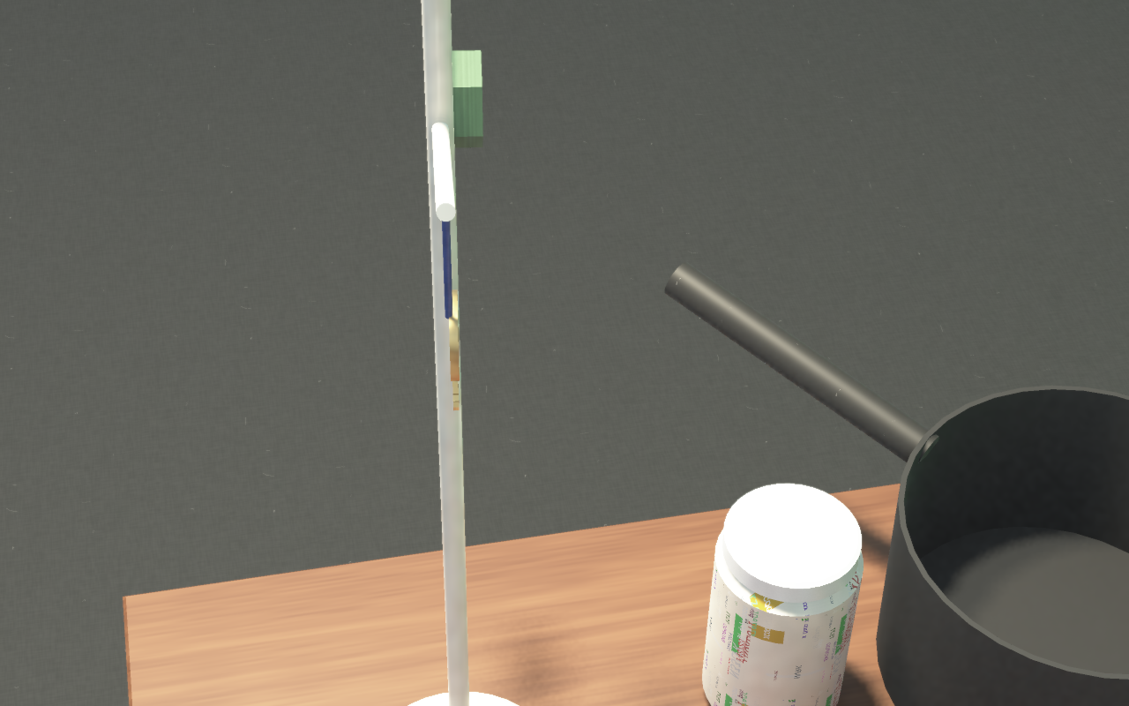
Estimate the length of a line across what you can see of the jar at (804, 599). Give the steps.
Actual size ≈ 7.3 cm
Endpoints: (711, 590), (855, 605)
Size in pixels = √((855 − 711)² + (605 − 590)²) = 145 px
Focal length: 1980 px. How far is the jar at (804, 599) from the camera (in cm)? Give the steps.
Depth = focal length × actual size ÷ size in pixels = 1980 × 7.3 ÷ 145 = 99.7 cm
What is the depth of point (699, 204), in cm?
250.3
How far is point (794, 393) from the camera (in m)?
2.26
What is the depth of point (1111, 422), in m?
1.10
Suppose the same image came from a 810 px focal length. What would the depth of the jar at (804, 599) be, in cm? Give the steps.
Depth = focal length × actual size ÷ size in pixels = 810 × 7.3 ÷ 145 = 40.8 cm
